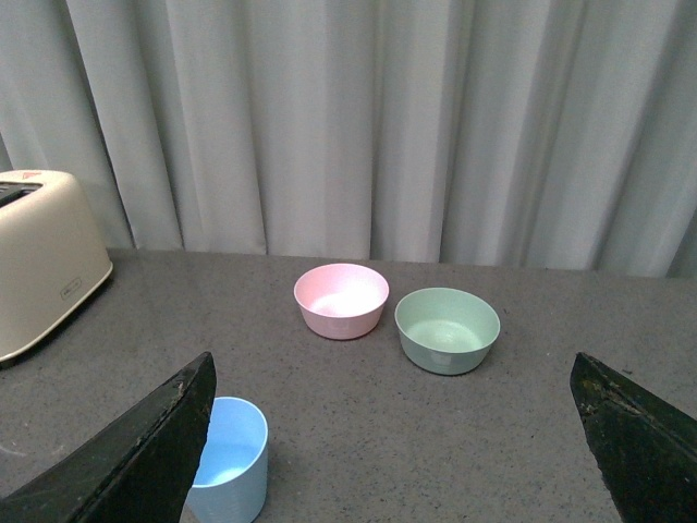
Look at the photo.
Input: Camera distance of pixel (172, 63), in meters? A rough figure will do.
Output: About 0.58 meters
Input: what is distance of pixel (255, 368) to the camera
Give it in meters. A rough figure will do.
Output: About 0.49 meters
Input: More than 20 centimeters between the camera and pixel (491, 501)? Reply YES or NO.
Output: YES
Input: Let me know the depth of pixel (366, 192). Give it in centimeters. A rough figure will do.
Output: About 65 centimeters
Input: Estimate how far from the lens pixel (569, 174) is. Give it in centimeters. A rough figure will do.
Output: About 64 centimeters
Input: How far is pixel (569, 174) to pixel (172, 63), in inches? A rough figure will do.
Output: About 23 inches
